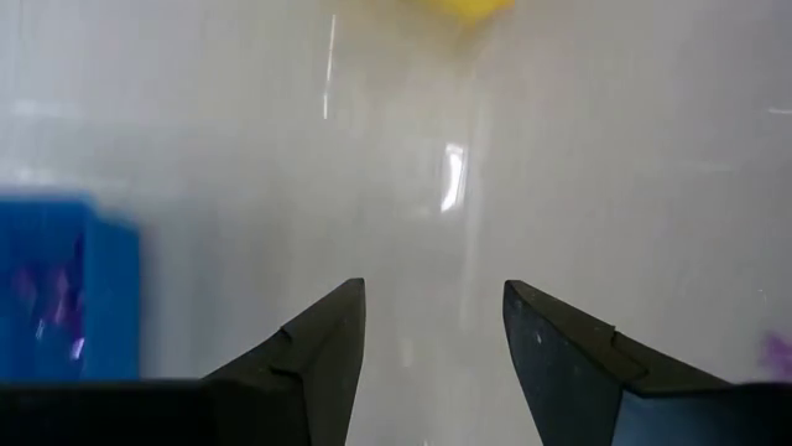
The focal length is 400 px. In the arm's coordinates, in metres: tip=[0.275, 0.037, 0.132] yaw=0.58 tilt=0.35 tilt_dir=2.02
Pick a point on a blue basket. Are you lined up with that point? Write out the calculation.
Blue basket: at (69, 255)
Where the gripper would land: (406, 258)
Error right in the picture: about -0.195 m
Error up in the picture: about 0.003 m
Picture right, in the arm's axes = (cos(yaw), sin(yaw)) = (cos(0.58), sin(0.58)) = (0.836, 0.548)
Picture up, in the arm's axes = (-sin(yaw), cos(yaw)) = (-0.548, 0.836)
Move = error right * picture right + error up * picture up = -0.195 * (0.836, 0.548) + 0.003 * (-0.548, 0.836) = (-0.165, -0.104) m
Target = tip + move = (0.275, 0.037) + (-0.165, -0.104) = (0.110, -0.067) m
Distance to move = sqrt((-0.165)^2 + (-0.104)^2) = 0.195 m
Lined up (within 0.02 m)? 0.195 >= 0.02, so no
